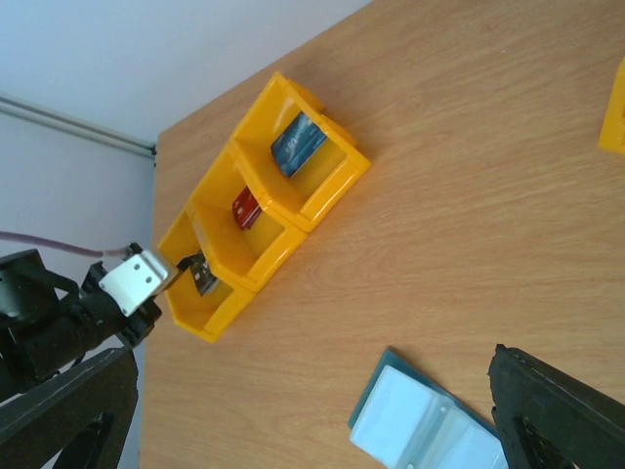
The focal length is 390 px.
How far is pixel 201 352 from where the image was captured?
2.096 feet

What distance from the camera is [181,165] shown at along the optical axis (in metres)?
0.775

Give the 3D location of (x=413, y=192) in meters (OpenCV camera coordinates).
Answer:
(0.117, -0.044, 0.434)

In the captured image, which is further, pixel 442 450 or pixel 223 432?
pixel 223 432

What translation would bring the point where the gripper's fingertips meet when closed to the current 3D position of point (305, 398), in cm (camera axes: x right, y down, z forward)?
(-0.7, 17.8, 39.3)

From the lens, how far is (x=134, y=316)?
0.442 metres

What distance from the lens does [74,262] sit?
0.750m

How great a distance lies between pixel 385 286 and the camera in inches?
17.29

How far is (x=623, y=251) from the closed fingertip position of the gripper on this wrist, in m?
0.329

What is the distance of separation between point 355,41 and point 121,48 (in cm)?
36.0

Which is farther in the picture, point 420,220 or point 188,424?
point 188,424

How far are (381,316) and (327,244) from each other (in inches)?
4.64

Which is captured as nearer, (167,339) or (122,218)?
(167,339)

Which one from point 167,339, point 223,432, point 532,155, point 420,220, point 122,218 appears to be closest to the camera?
point 532,155

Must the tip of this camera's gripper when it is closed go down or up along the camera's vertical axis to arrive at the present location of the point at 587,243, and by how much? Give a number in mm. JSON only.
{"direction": "up", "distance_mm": 24}

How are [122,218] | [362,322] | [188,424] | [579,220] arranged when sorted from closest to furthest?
[579,220] → [362,322] → [188,424] → [122,218]

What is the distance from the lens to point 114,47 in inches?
22.97

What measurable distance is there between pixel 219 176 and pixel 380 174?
0.246 metres

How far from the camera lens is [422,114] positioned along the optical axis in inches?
17.38

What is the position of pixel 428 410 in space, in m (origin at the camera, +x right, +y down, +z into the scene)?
(0.116, 0.175, 0.372)

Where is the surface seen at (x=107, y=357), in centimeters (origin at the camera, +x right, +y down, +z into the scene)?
(-4.4, 2.8, 8.3)

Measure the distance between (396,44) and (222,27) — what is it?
0.257 meters

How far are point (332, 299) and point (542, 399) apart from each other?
415mm

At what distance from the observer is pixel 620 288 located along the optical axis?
0.996ft

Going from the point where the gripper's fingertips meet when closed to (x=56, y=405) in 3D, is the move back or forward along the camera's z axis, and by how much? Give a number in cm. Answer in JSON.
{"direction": "back", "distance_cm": 2.9}

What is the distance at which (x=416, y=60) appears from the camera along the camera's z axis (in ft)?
1.500

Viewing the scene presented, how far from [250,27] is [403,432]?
22.03 inches
